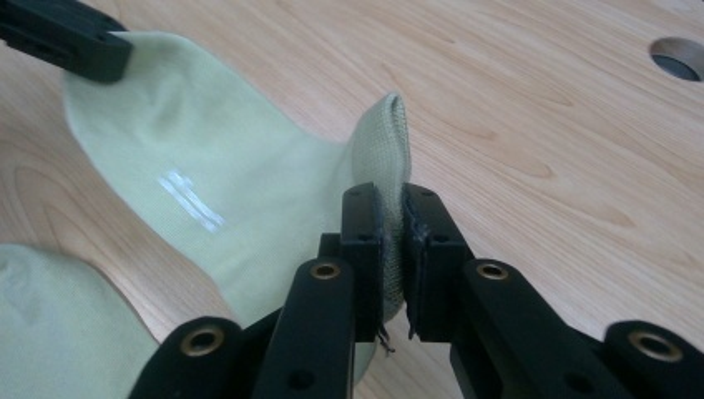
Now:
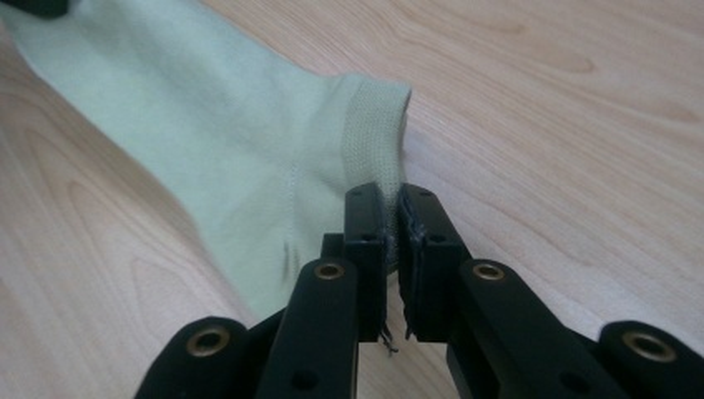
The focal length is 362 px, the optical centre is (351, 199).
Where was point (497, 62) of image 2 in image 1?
[474, 164]
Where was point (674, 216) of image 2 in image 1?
[617, 310]
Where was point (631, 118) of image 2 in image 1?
[582, 221]
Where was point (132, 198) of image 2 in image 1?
[147, 277]
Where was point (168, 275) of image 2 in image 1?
hidden
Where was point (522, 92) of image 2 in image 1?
[495, 193]
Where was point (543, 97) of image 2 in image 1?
[512, 198]
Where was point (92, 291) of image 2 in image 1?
[107, 369]
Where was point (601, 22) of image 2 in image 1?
[558, 134]
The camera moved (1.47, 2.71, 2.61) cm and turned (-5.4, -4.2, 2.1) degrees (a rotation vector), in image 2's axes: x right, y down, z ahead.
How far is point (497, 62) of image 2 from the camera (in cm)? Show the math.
Match in image 1: (474, 164)
Lens distortion: small
Corrected for the turn = (474, 164) rotated by (5.4, 4.2, -2.1) degrees = (504, 122)
Disparity in y = 122 - 62 = 60 px
Pixels from centre = 122 - 199 = -77 px
Depth = (focal length * move down - pixels from centre * move ahead) / disparity = (362 * 2.71 - (-77) * 2.61) / 60 = (981.02 - (-200.97)) / 60 = 1181.99 / 60 = 19.7 cm
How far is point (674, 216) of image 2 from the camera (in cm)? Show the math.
Match in image 1: (617, 310)
Lens distortion: small
Corrected for the turn = (617, 310) rotated by (5.4, 4.2, -2.1) degrees = (657, 268)
Disparity in y = 268 - 216 = 52 px
Pixels from centre = 268 - 199 = 69 px
Depth = (focal length * move down - pixels from centre * move ahead) / disparity = (362 * 2.71 - 69 * 2.61) / 52 = (981.02 - 180.09) / 52 = 800.93 / 52 = 15.4 cm
